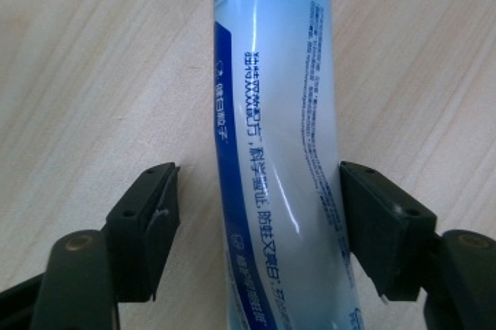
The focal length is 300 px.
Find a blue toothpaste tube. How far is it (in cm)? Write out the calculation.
Position in the image: (292, 290)
Edges: (220, 169), (338, 160)
Size in pixels = √((338 − 220)² + (169 − 160)²) = 118 px
Real size ≈ 3.2 cm
Distance from the camera = focal length × real size / size in pixels = 300 × 3.2 / 118 = 8.1 cm
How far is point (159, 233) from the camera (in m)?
0.076
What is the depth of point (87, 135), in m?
0.112
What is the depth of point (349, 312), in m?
0.079
